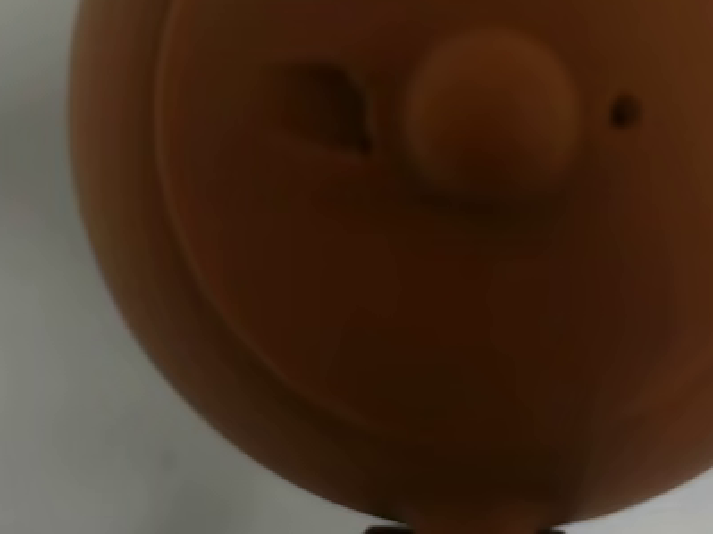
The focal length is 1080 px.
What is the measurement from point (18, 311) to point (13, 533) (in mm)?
39

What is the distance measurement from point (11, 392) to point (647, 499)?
0.109 metres

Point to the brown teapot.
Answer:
(497,174)

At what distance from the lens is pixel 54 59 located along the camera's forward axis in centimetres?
18.5

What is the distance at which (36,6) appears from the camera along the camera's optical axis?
0.607 feet

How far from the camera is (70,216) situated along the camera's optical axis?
0.616 feet

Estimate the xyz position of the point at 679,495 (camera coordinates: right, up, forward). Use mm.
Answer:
(56, -40, 186)

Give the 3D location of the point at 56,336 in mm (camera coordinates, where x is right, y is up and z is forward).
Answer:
(-51, -12, 190)

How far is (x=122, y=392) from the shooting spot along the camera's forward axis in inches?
7.48

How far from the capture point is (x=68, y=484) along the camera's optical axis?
0.629 feet

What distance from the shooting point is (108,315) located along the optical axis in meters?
0.189

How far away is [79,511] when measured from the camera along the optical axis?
0.192 meters

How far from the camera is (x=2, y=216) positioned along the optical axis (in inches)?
7.42
